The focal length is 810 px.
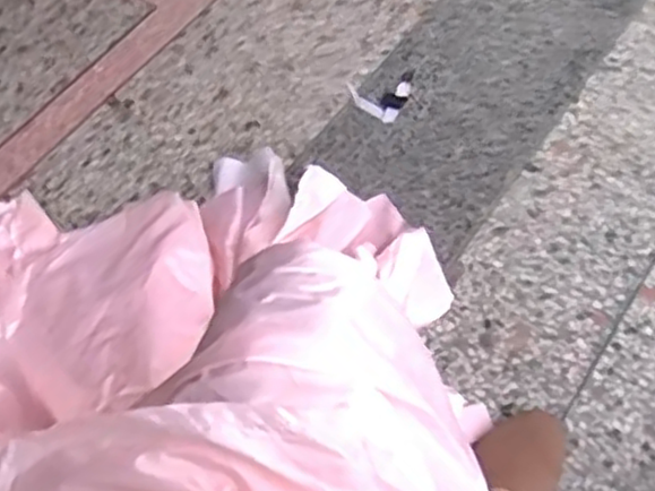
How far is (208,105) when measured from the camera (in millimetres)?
1132

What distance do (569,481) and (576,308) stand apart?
0.202 metres

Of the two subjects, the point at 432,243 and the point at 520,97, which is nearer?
the point at 432,243

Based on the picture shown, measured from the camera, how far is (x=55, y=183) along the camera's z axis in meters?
1.079

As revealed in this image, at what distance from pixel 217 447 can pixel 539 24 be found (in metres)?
0.953

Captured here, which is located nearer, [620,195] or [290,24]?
[620,195]

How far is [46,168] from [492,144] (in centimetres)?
59.7

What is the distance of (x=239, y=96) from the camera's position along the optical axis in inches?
44.87

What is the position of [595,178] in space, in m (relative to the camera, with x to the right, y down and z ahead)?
(0.344, -0.086, 1.030)

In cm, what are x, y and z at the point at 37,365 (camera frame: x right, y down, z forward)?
(-31.5, 13.1, 88.6)

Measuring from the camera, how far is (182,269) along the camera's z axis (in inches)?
34.83

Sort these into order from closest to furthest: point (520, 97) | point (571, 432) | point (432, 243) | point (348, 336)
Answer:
1. point (348, 336)
2. point (571, 432)
3. point (432, 243)
4. point (520, 97)

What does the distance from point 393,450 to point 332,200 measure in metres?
0.570

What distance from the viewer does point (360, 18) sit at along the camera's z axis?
1194mm

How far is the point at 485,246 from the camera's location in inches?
39.18

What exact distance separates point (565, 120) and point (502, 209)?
0.165m

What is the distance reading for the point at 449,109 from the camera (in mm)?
1101

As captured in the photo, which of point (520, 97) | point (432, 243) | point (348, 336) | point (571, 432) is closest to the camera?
point (348, 336)

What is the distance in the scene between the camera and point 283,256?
52.2 cm

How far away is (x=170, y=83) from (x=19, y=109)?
212 mm

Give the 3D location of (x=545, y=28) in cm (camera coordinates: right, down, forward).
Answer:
(31.6, -31.4, 116.2)

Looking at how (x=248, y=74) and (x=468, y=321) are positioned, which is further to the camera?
(x=248, y=74)

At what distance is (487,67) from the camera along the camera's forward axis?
112.9 cm
